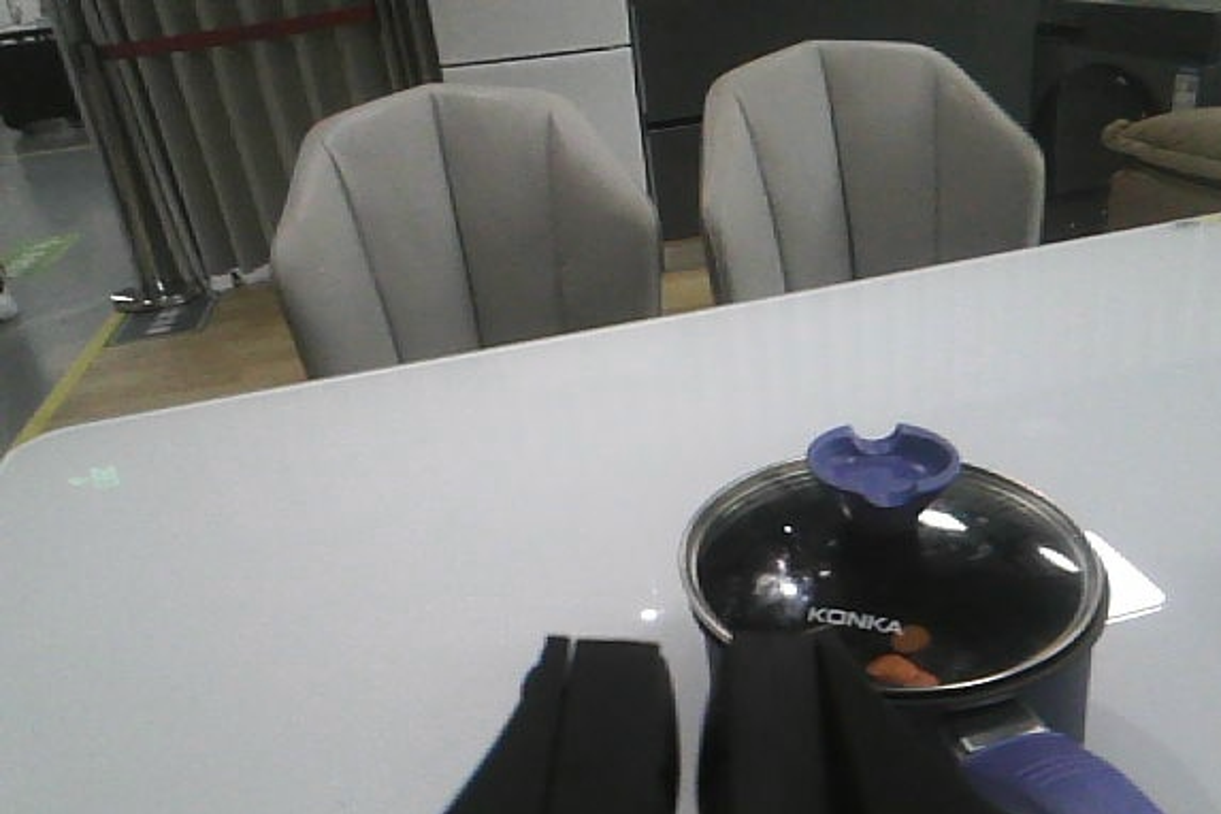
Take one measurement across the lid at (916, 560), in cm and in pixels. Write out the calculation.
Real span ≈ 17.4 cm
Edges: (708, 504), (1101, 611)
Span in the image = √((1101 − 708)² + (611 − 504)²) = 407 px
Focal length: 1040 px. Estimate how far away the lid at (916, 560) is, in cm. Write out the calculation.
Distance = focal length × real span / span in the image = 1040 × 17.4 / 407 = 44.5 cm
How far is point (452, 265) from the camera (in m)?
1.397
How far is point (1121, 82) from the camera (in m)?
2.149
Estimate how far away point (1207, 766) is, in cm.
44.1
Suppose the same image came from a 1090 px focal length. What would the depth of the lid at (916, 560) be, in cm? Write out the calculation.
Distance = focal length × real span / span in the image = 1090 × 17.4 / 407 = 46.6 cm
